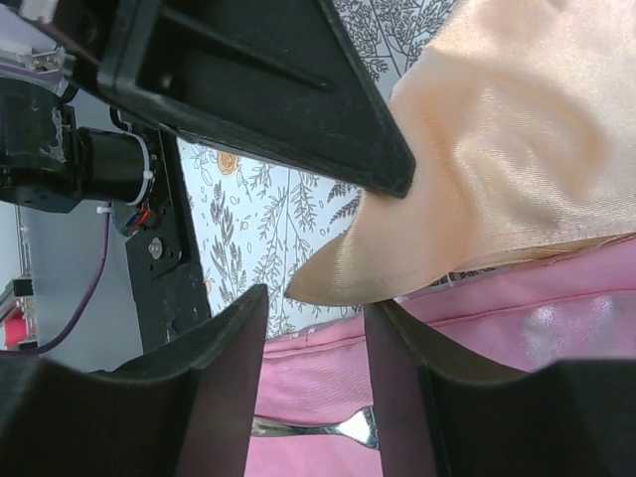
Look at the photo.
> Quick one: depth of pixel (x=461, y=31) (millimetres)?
From the lens, pixel (x=461, y=31) is about 161 mm away.
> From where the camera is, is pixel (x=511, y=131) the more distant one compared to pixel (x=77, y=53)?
yep
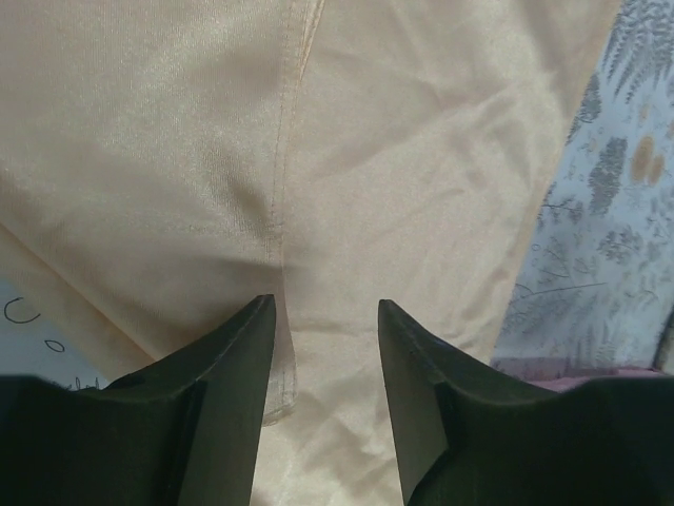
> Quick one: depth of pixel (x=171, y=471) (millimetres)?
From the lens, pixel (x=171, y=471) is about 61 mm away.
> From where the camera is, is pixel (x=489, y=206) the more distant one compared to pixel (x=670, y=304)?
nope
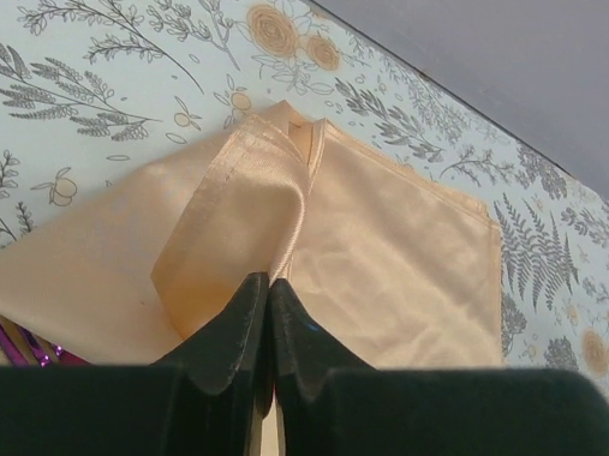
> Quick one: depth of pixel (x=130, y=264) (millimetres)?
From the lens, pixel (x=130, y=264) is about 212 mm away.
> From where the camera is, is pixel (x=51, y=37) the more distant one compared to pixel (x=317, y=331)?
yep
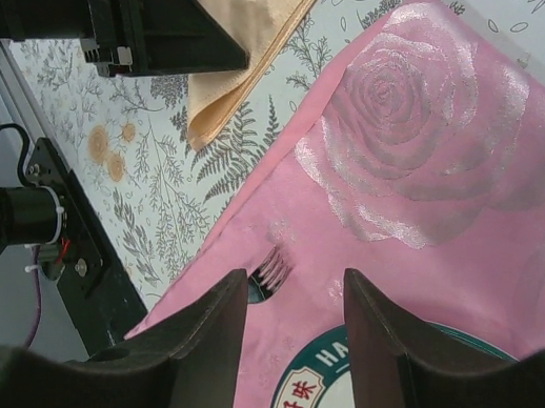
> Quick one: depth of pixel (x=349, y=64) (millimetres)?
From the lens, pixel (x=349, y=64) is about 228 mm away.
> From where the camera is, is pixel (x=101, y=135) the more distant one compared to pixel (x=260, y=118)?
yep
